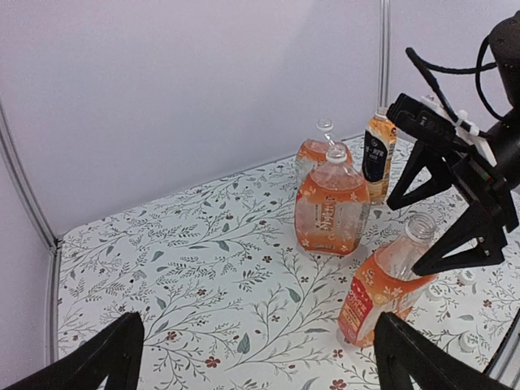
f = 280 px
**Question:** What's the remaining forward stroke to the white bottle cap at (468, 340)? In inches, please. Round it.
**Answer:** 4 in.

**Question:** How far apart sideways are the gripper tips and the white bottle cap at (468, 340), and in what direction? In inches, please. Round it.
**Answer:** Right by 12 in.

